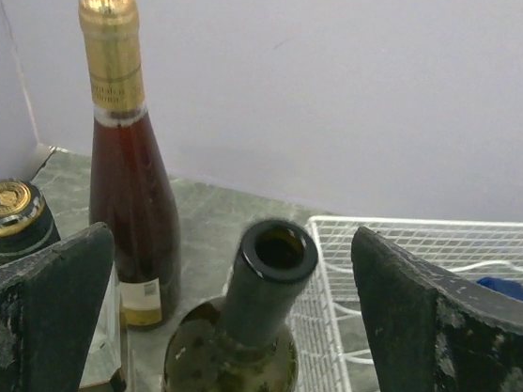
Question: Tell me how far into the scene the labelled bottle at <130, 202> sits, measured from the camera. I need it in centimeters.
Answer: 28.1 centimetres or so.

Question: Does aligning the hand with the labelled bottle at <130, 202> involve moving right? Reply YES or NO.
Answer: NO

